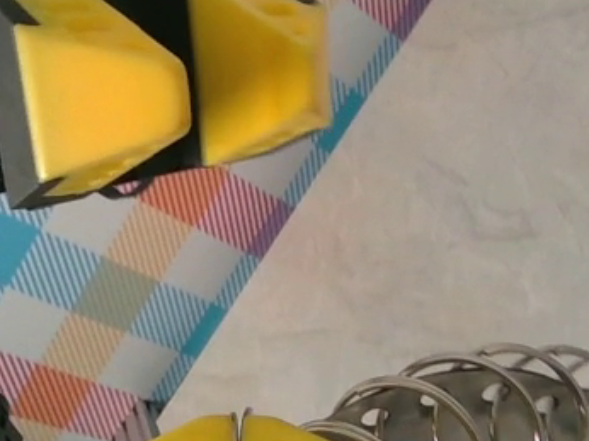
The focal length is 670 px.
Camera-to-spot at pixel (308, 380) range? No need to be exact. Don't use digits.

Sixty-nine centimetres

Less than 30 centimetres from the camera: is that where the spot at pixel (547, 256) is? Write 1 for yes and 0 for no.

0

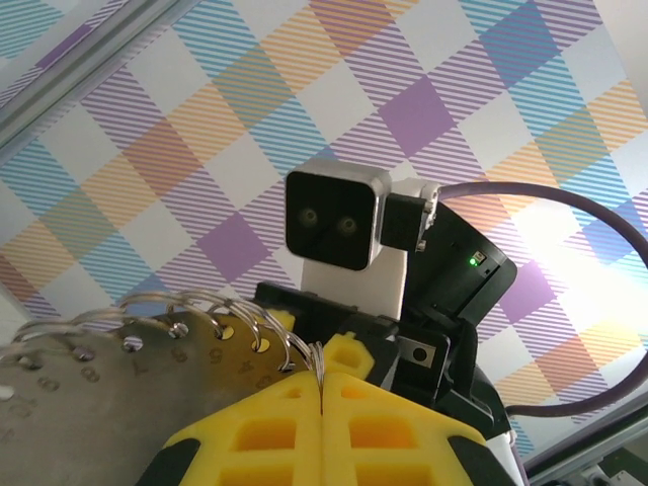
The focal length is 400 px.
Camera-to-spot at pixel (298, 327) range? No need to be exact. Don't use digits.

Seventeen centimetres

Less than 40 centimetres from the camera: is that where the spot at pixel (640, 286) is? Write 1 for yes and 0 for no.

0

